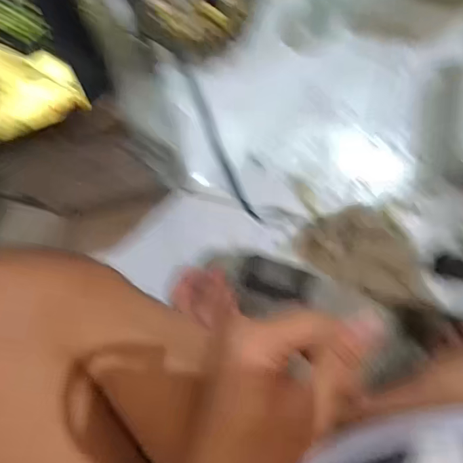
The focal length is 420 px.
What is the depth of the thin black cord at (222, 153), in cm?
47.1
